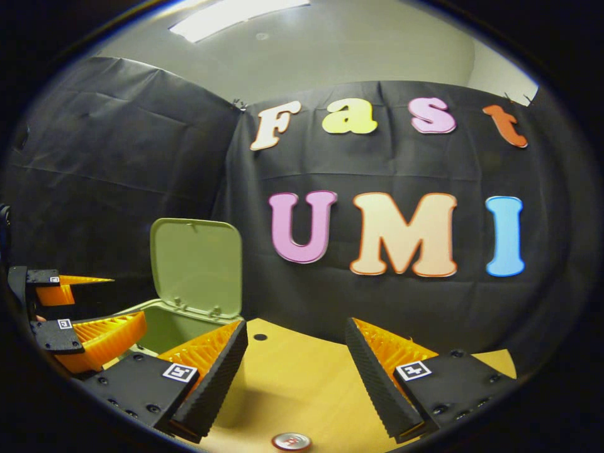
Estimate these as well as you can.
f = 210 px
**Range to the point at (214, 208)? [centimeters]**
Around 121.8 centimeters.

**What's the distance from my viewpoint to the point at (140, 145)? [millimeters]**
Around 742 millimeters.

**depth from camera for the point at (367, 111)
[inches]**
Around 31.6 inches.

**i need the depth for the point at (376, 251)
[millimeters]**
Around 698 millimeters.

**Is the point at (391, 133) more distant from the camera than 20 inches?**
Yep.

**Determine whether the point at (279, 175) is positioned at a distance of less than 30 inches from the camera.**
Nope.

